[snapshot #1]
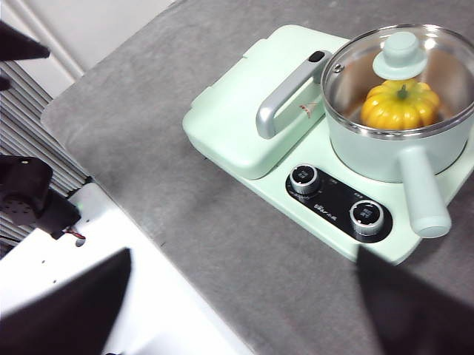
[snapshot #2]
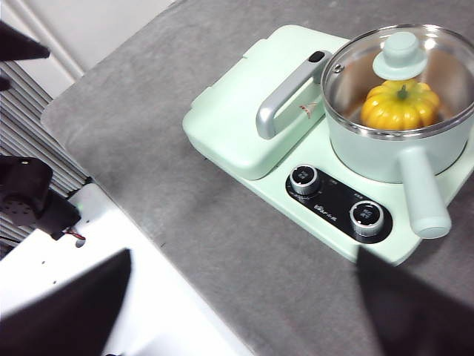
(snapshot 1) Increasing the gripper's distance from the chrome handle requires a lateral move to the left.
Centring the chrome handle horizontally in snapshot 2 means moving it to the left.
